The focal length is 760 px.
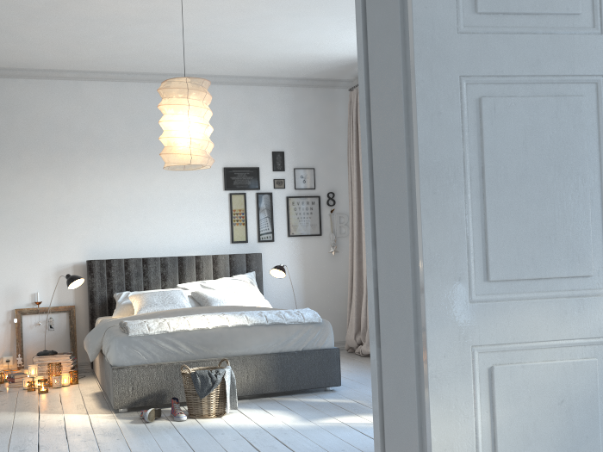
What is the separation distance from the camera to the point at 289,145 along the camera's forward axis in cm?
789

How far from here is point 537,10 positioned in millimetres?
2088

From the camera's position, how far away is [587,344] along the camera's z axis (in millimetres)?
2079

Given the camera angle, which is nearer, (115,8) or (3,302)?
(115,8)

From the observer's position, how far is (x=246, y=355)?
5.41 metres

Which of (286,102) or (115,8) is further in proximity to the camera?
(286,102)

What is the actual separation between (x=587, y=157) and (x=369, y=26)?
2.41ft

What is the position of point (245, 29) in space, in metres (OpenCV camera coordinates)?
(-0.44, -1.56, 6.10)

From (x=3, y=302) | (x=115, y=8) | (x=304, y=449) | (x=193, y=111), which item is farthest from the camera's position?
(x=3, y=302)

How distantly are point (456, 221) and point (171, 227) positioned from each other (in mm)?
5689

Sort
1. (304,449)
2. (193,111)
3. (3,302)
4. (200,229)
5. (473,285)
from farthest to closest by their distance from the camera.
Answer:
(200,229)
(3,302)
(193,111)
(304,449)
(473,285)

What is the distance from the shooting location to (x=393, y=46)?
2.14m

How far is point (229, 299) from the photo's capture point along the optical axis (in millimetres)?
6791

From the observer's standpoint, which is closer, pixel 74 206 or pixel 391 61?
pixel 391 61

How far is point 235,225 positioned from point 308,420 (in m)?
3.29

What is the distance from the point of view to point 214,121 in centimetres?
765

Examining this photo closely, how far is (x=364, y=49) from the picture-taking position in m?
2.35

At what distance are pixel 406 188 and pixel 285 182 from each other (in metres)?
5.80

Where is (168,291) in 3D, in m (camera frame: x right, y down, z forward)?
(-1.17, 0.58, 6.72)

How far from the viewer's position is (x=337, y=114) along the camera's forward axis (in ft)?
26.5

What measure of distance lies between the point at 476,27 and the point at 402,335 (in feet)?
2.82

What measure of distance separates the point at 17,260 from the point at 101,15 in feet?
8.46

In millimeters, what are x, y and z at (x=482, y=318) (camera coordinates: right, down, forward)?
(482, 247, 2027)
